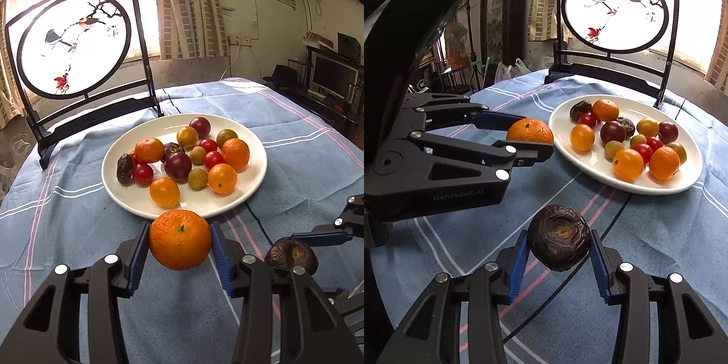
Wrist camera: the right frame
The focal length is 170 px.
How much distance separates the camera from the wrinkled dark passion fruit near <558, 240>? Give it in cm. 10.2 centimetres
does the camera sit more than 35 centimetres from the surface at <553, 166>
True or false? false
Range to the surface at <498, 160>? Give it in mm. 98 millimetres
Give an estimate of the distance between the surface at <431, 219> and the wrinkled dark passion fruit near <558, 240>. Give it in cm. 17.2 centimetres
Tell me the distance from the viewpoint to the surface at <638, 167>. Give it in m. 0.177 metres
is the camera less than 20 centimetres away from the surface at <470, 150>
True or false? true
